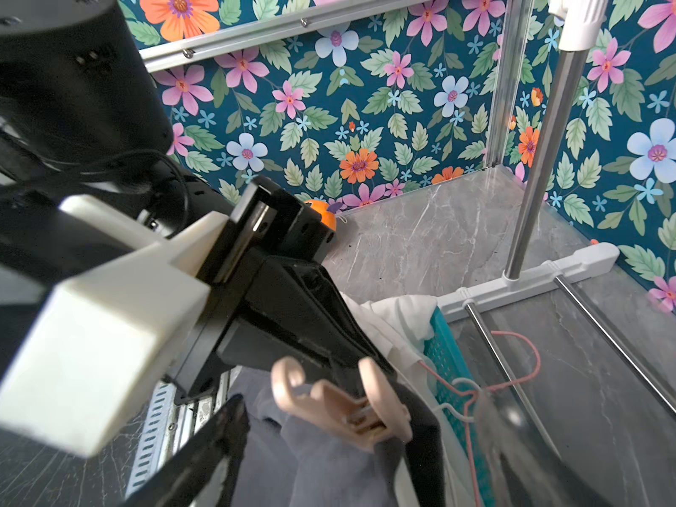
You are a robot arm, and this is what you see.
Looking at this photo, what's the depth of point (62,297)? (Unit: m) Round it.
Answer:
about 0.06 m
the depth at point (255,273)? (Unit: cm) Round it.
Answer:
about 13 cm
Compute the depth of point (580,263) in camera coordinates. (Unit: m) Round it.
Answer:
about 0.45 m
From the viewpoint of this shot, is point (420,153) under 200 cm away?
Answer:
yes
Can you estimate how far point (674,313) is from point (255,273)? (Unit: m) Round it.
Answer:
about 0.63 m
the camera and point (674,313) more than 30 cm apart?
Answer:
yes
